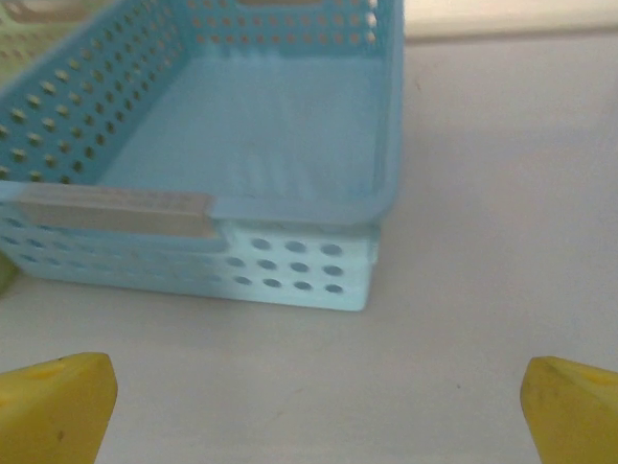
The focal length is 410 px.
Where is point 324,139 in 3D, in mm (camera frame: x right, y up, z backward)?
(11, 67, -296)

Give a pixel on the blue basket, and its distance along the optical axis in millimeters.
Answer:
[293, 239], 154 millimeters

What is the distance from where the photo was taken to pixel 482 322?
19.6 cm

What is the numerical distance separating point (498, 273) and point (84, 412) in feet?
0.640

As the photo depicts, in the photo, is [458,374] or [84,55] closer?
[458,374]

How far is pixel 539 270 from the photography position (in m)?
0.213

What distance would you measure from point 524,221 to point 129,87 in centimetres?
29.3

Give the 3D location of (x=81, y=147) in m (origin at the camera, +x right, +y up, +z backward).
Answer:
(-0.149, 0.055, -0.267)

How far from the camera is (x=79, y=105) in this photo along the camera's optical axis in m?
0.265

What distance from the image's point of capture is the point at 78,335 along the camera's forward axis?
20.9 centimetres

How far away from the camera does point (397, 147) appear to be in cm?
15.7

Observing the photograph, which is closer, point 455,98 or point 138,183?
point 138,183

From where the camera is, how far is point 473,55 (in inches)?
14.80

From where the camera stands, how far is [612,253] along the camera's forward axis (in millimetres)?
216

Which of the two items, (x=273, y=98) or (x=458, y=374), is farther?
(x=273, y=98)

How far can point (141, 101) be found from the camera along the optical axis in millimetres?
328

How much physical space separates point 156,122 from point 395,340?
0.251m

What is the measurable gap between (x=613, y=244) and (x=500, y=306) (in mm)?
80
